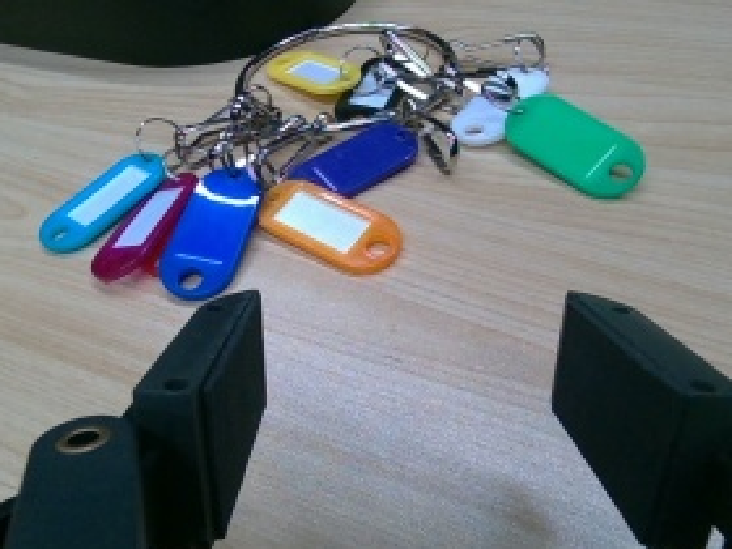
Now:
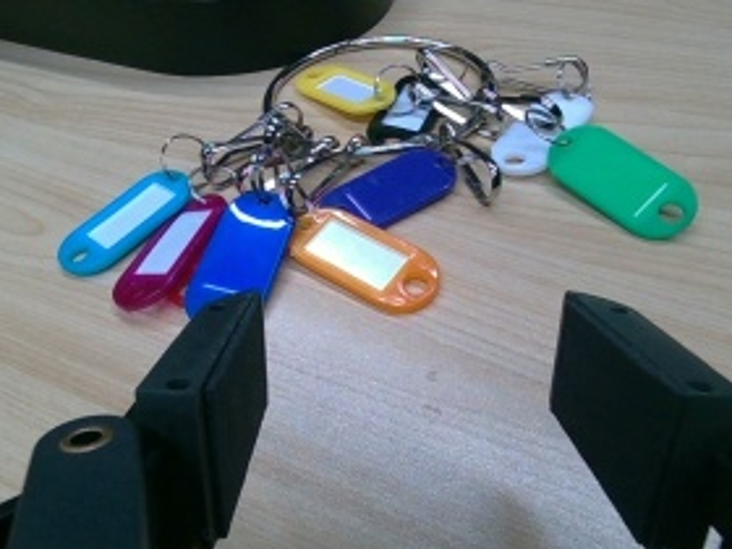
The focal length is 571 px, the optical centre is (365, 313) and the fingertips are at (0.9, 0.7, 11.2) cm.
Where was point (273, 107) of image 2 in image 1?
[243, 91]
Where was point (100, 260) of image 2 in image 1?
[79, 237]
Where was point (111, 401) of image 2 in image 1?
[91, 364]
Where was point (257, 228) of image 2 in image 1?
[228, 204]
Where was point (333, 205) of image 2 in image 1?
[300, 177]
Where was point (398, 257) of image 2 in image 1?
[361, 223]
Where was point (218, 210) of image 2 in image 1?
[190, 186]
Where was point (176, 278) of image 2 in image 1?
[150, 249]
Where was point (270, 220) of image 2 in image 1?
[242, 199]
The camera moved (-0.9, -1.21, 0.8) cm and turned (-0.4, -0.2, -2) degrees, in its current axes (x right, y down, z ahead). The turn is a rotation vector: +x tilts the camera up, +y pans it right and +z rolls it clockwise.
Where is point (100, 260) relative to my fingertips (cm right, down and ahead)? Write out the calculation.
Same point in image 1: (79, 237)
Lens distortion: small
Without the rotation = (79, 237) rotated by (0.4, 0.2, 2) degrees = (84, 223)
Parallax in y = 223 - 260 = -37 px
Pixels from centre = 223 - 313 = -90 px
Depth = (focal length · move down - pixels from centre · move ahead) / parallax = (571 · (-1.21) - (-90) · 0.8) / (-37) = (-690.91 - (-72)) / (-37) = -618.91 / (-37) = 16.7 cm
Right of the camera = (x - centre x) · depth / focal length = (100 - 365) · 16.7 / 571 = -7.8 cm
Down from the camera = (y - centre y) · depth / focal length = (260 - 313) · 16.7 / 571 = -1.6 cm
Offset = (right, down, depth) - fingertips = (-7.8, -1.6, 16.7) - (0.9, 0.7, 11.2) = (-8.7, -2.3, 5.5) cm
Between the fingers? no
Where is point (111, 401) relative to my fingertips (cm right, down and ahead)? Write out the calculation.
Same point in image 1: (91, 364)
Lens distortion: small
Without the rotation = (91, 364) rotated by (0.4, 0.2, 2) degrees = (92, 350)
Parallax in y = 350 - 401 = -51 px
Pixels from centre = 350 - 313 = 37 px
Depth = (focal length · move down - pixels from centre · move ahead) / parallax = (571 · (-1.21) - 37 · 0.8) / (-51) = (-690.91 - 29.6) / (-51) = -720.51 / (-51) = 14.1 cm
Right of the camera = (x - centre x) · depth / focal length = (111 - 365) · 14.1 / 571 = -6.3 cm
Down from the camera = (y - centre y) · depth / focal length = (401 - 313) · 14.1 / 571 = 2.2 cm
Offset = (right, down, depth) - fingertips = (-6.3, 2.2, 14.1) - (0.9, 0.7, 11.2) = (-7.2, 1.5, 2.9) cm
Between the fingers? no
